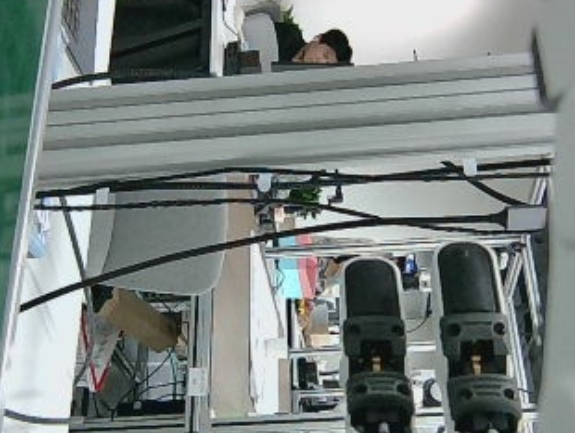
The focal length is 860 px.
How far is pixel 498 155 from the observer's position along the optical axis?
53.5 centimetres

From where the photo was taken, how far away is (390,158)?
1.775ft

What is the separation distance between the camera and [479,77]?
0.537 meters

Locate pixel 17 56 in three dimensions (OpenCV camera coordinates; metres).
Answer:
(-0.114, -0.067, 0.366)

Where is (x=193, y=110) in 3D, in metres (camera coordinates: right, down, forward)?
(-0.059, -0.067, 0.549)

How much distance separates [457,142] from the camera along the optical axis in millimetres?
531

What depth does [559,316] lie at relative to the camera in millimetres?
89

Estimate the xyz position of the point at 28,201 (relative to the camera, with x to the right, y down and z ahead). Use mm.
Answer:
(-112, -6, 374)

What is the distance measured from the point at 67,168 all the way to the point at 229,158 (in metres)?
0.104

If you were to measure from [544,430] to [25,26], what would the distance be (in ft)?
1.118

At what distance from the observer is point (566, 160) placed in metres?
0.094

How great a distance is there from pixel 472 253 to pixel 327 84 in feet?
0.966

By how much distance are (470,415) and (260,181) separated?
1.048 ft

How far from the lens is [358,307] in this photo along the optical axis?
258 mm

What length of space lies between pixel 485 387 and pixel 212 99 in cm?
35.1

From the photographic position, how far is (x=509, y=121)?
526 millimetres

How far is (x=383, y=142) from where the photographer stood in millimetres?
533
